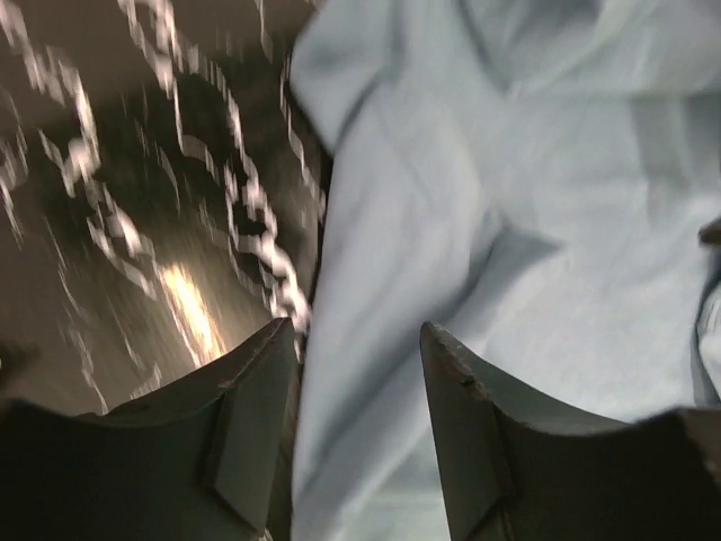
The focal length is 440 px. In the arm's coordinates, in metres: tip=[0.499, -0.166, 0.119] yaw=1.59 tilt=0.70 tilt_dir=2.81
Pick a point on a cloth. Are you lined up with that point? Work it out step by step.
Cloth: pixel (524, 147)
Where the gripper would land if lowered straight down: (307, 270)
Offset right in the picture ≈ 0.130 m
Offset up in the picture ≈ 0.071 m
Picture right, in the arm's axes = (cos(yaw), sin(yaw)) = (cos(1.59), sin(1.59)) = (-0.019, 1.000)
Picture up, in the arm's axes = (-sin(yaw), cos(yaw)) = (-1.000, -0.019)
Move = offset right × picture right + offset up × picture up = 0.130 × (-0.019, 1.000) + 0.071 × (-1.000, -0.019) = (-0.073, 0.129) m
Goal = tip + move = (0.499, -0.166) + (-0.073, 0.129) = (0.426, -0.037) m
Distance to move = √((-0.073)² + 0.129²) = 0.148 m
Lined up (within 0.02 m)? 0.148 ≥ 0.02, so no
